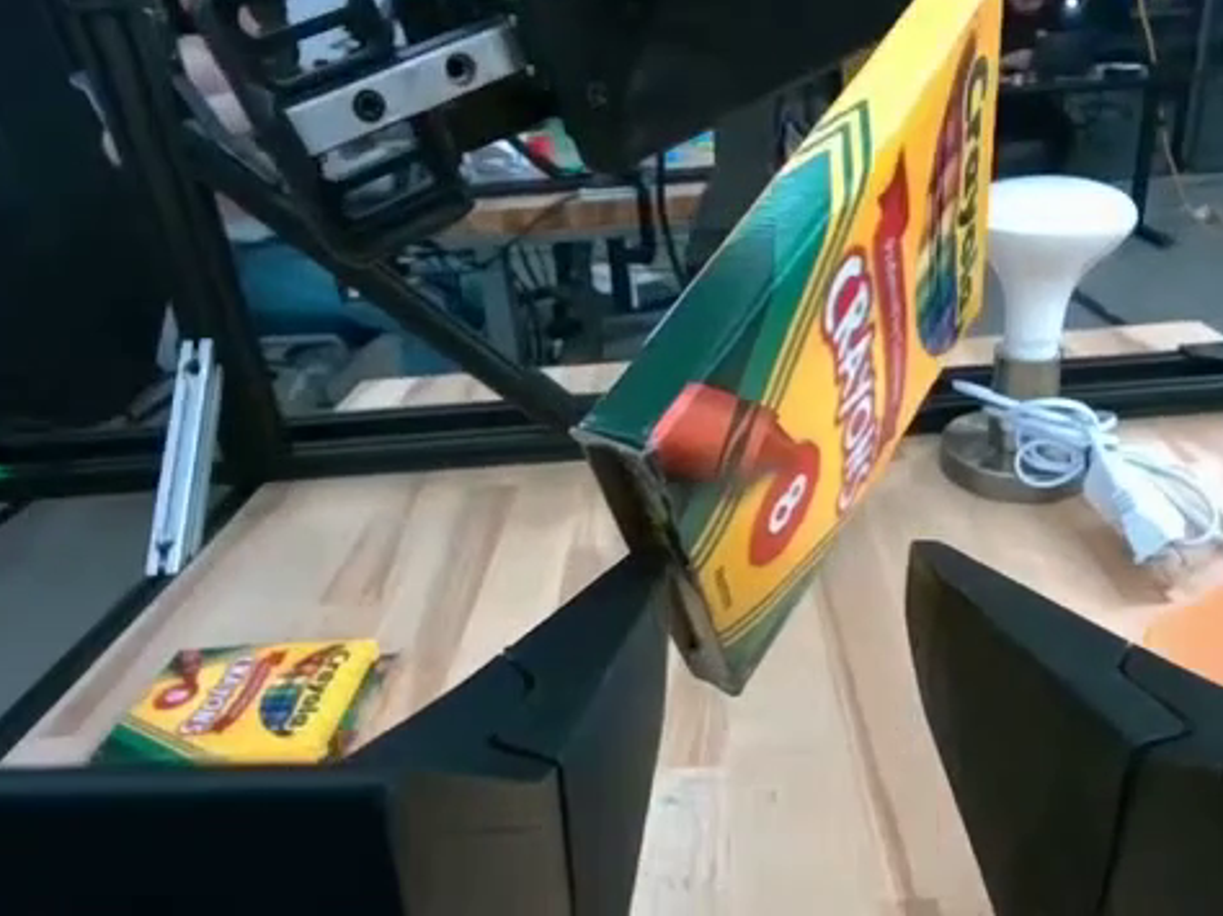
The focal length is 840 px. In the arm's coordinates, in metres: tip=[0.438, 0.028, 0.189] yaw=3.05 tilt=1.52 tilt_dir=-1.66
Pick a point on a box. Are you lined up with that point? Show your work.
Box: at (744, 427)
Going straight down, the gripper lands at: (806, 584)
Error right in the picture ≈ -0.006 m
Error up in the picture ≈ -0.002 m
Picture right, in the arm's axes = (cos(yaw), sin(yaw)) = (cos(3.05), sin(3.05)) = (-0.996, 0.091)
Picture up, in the arm's axes = (-sin(yaw), cos(yaw)) = (-0.091, -0.996)
Move = error right · picture right + error up · picture up = -0.006 · (-0.996, 0.091) + (-0.002) · (-0.091, -0.996) = (0.006, 0.001) m
Target = tip + move = (0.438, 0.028) + (0.006, 0.001) = (0.444, 0.029) m
Distance to move = √(0.006² + 0.001²) = 0.006 m
Lined up (within 0.02 m)? 0.006 < 0.02, so yes
